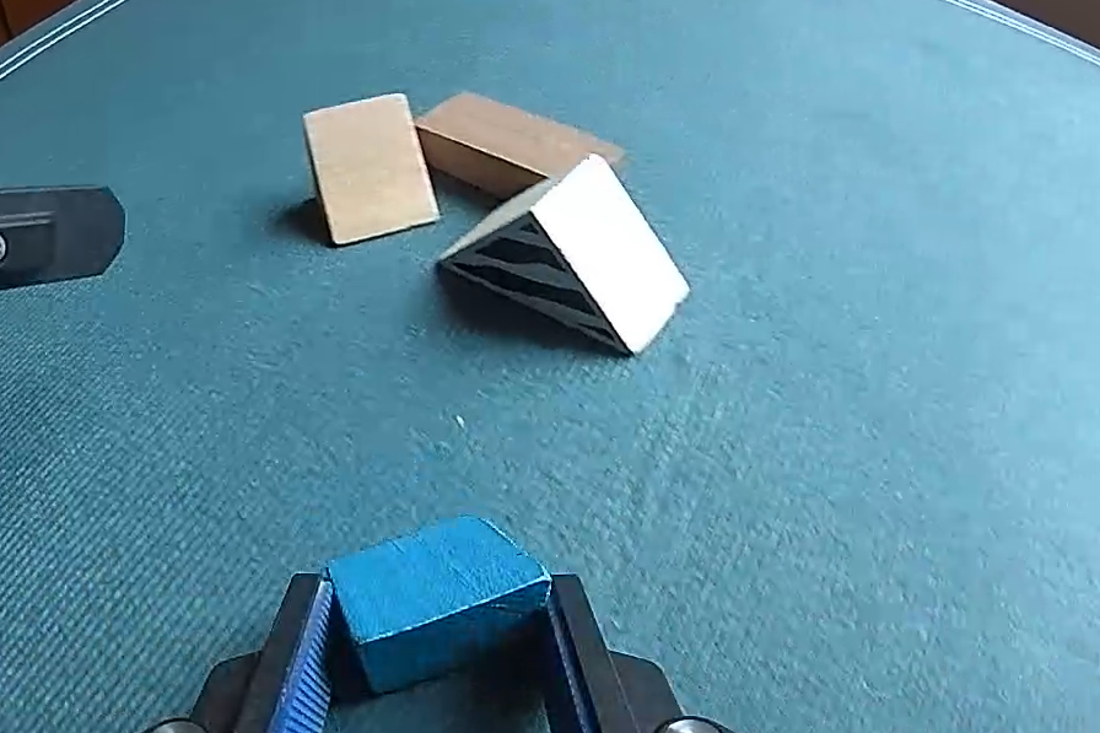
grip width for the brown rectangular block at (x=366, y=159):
3 cm
